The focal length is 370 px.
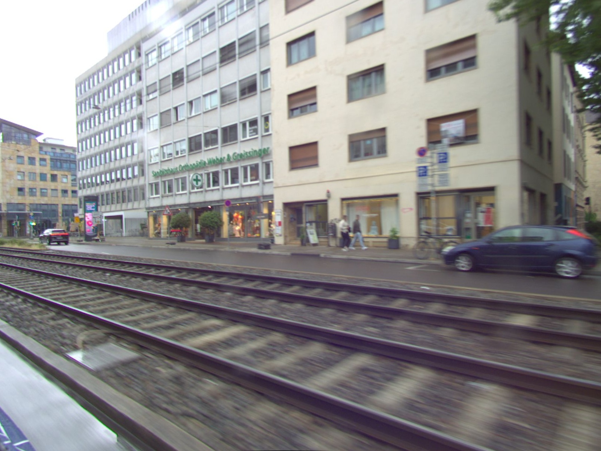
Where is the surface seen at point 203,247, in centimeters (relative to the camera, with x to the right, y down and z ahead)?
(-703, 156, 2681)

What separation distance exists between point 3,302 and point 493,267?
12.7 metres

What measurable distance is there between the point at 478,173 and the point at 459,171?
811mm

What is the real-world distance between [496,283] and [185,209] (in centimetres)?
2831

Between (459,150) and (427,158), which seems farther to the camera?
(459,150)

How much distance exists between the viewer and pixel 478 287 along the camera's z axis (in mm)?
8926

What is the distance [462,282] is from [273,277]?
497 cm

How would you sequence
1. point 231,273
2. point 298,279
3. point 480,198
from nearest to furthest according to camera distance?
point 298,279 → point 231,273 → point 480,198

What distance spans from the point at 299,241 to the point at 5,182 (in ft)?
267

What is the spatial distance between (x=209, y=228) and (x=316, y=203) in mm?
10535

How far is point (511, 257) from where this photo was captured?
1114cm

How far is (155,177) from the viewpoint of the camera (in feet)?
120

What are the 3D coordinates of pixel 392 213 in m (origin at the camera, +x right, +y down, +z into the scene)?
(4.89, -0.63, 20.12)

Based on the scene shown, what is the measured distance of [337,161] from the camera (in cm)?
2140

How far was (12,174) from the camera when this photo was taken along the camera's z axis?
7747 cm

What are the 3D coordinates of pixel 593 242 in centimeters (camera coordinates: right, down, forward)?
(773, 44, 1018)

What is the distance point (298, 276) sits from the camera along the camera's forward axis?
10.6 meters

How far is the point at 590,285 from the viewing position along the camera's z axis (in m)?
9.32

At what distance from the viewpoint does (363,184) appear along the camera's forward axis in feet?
66.9

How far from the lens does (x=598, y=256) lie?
10175 millimetres

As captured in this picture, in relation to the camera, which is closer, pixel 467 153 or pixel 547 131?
pixel 467 153

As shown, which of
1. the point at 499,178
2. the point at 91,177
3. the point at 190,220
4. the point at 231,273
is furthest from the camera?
the point at 91,177

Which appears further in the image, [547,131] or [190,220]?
[190,220]
